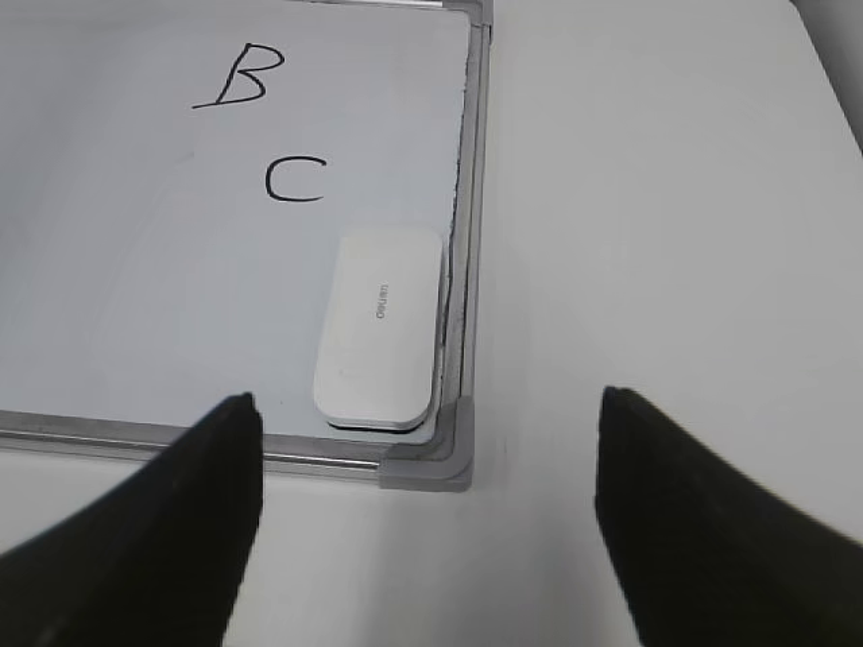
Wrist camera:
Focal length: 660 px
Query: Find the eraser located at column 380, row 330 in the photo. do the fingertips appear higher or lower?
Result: Lower.
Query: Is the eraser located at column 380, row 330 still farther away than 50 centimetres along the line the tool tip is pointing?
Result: No.
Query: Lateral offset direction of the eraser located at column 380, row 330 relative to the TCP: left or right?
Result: Left.
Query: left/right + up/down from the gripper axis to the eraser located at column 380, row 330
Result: 2.2 centimetres left; 9.2 centimetres down.
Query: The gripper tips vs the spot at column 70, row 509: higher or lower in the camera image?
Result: Higher.
